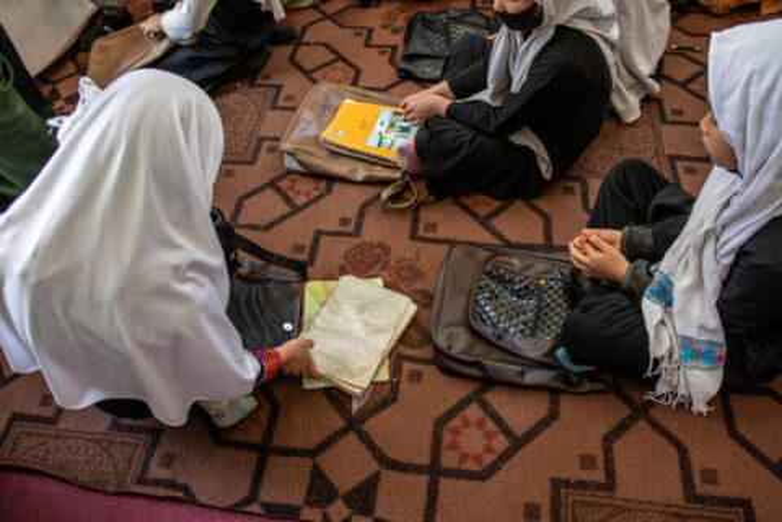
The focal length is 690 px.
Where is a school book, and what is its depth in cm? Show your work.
Location: (357, 331)
Edge pixels: (329, 380), (382, 287)
Size in pixels = √((382 - 329)² + (380 - 287)²) = 107 px
Physical size ≈ 23.5 cm
Depth = focal length × physical size / size in pixels = 690 × 23.5 / 107 = 151.5 cm
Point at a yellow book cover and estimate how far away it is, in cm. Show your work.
Location: (369, 131)
Edge pixels: (326, 128), (414, 134)
Size in pixels = √((414 - 326)² + (134 - 128)²) = 88 px
Physical size ≈ 23.7 cm
Depth = focal length × physical size / size in pixels = 690 × 23.7 / 88 = 185.8 cm
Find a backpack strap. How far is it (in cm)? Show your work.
Location: (256, 252)
Edge pixels: (212, 219), (303, 279)
Size in pixels = √((303 - 212)² + (279 - 219)²) = 109 px
Physical size ≈ 22.4 cm
Depth = focal length × physical size / size in pixels = 690 × 22.4 / 109 = 141.8 cm
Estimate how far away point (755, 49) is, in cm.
111.2
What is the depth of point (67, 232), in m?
1.006
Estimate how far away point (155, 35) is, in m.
2.062
